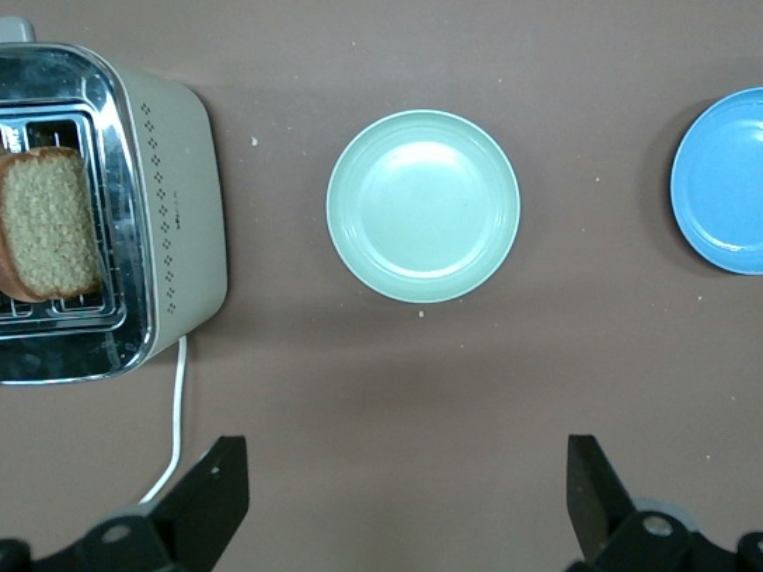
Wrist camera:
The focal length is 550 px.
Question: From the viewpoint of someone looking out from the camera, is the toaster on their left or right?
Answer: Left.

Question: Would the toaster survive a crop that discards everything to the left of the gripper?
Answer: No.

